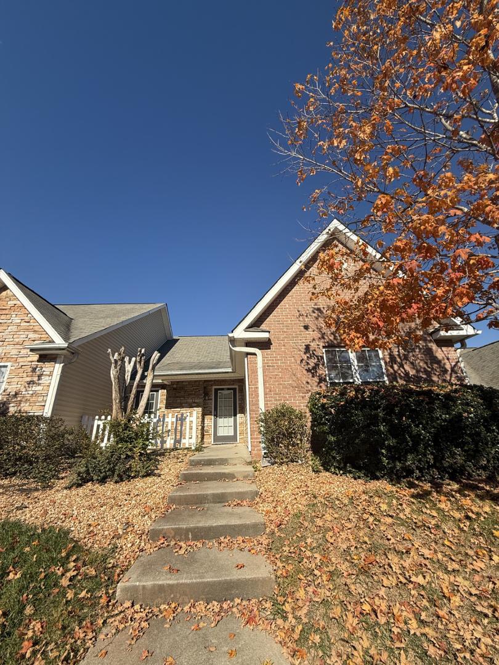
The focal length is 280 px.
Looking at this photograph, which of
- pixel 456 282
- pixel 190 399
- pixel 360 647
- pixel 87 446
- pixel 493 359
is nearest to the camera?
pixel 360 647

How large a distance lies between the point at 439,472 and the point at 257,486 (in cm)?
379

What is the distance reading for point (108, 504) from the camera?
542 cm

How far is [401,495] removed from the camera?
5.04 metres

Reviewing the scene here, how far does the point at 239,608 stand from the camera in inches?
125

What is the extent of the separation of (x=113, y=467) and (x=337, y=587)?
18.5ft

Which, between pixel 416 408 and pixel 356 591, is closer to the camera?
pixel 356 591

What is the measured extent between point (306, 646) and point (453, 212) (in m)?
6.57

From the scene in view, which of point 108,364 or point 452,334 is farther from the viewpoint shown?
point 108,364

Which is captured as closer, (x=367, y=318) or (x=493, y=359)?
(x=367, y=318)

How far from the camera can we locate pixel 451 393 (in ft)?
20.9

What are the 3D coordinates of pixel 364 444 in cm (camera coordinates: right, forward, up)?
(254, 616, -247)

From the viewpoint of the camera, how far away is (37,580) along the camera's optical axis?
3.43 meters

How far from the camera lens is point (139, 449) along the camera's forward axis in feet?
23.7

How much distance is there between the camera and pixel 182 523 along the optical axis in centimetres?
445

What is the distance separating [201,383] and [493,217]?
11.5 m

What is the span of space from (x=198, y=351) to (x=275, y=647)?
44.2 ft

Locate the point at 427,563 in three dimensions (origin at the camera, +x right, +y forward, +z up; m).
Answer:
(2.20, 3.44, -2.85)

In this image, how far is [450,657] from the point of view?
248 cm

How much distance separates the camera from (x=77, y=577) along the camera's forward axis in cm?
355

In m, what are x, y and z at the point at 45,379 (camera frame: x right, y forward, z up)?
(-7.39, 10.07, -1.70)

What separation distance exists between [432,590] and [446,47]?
26.9 feet

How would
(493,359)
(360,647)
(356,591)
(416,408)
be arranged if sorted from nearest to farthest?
(360,647) < (356,591) < (416,408) < (493,359)
